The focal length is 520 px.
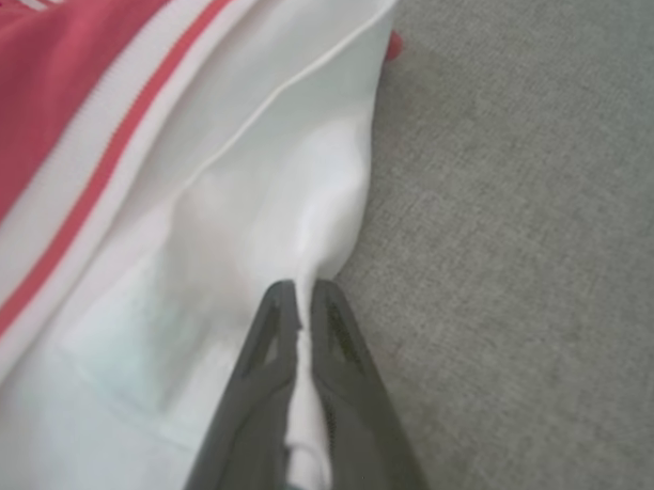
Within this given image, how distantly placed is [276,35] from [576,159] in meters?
0.09

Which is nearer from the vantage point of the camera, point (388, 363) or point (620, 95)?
point (388, 363)

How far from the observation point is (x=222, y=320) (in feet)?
0.32

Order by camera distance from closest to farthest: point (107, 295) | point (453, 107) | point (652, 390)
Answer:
1. point (107, 295)
2. point (652, 390)
3. point (453, 107)

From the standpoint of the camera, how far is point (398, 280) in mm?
115

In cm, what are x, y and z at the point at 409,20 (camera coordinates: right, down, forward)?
(2.6, -7.1, 16.8)

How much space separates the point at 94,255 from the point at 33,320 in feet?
0.05

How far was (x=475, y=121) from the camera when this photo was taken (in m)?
0.15

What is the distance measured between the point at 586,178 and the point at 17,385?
0.14 metres

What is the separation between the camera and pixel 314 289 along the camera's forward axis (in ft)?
0.32

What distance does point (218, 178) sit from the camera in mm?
109

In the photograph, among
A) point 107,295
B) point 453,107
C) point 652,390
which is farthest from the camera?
point 453,107

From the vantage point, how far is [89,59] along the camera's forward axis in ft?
0.36

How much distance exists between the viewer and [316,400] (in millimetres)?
76

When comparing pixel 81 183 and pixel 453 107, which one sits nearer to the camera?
pixel 81 183

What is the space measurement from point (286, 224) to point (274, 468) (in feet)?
0.18

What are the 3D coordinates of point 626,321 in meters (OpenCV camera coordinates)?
(0.068, 0.018, 0.120)

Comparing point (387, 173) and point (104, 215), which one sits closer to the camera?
point (104, 215)

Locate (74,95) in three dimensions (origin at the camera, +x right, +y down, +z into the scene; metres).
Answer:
(-0.054, -0.032, 0.109)

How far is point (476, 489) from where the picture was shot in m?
0.10

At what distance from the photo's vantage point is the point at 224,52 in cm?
11.0

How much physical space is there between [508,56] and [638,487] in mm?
124

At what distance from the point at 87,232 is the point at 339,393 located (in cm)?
5.9
